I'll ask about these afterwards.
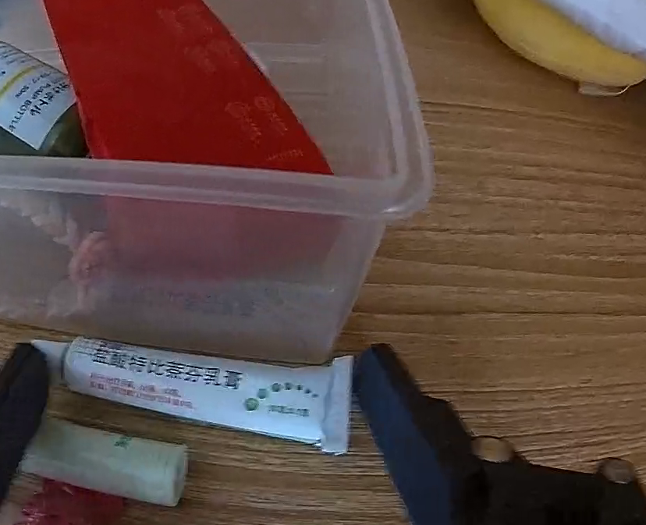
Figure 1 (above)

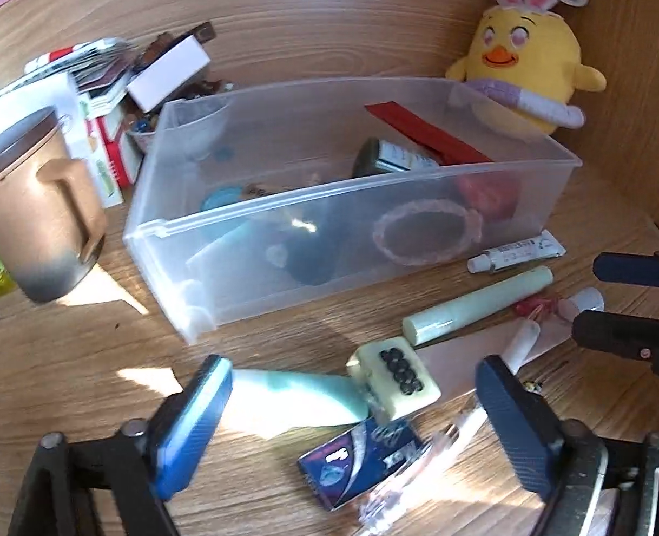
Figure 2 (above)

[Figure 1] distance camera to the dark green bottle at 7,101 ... 11.0 centimeters.
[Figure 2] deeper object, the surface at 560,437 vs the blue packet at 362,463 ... The blue packet at 362,463.
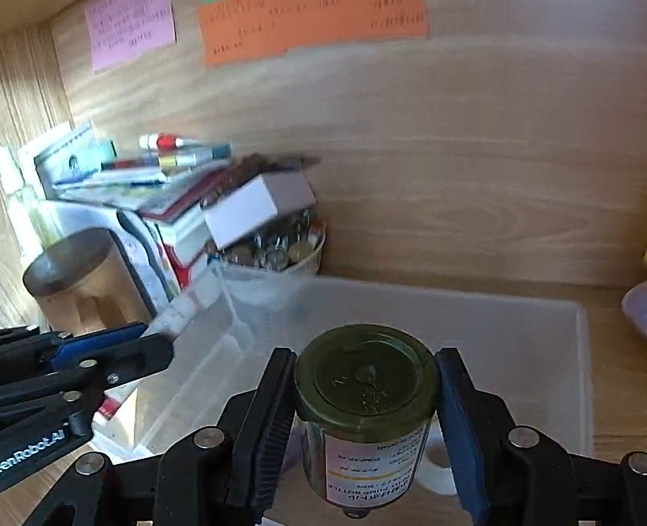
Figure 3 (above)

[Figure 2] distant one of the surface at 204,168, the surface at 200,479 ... The surface at 204,168.
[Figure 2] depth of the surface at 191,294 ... 14.4 centimeters.
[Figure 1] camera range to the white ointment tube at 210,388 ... 11.0 centimeters.
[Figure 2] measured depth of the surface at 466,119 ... 26.4 centimeters.
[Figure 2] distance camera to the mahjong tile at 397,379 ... 12.5 centimeters.
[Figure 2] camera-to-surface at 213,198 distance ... 21.4 centimeters.
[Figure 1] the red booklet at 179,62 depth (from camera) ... 12.6 centimeters.
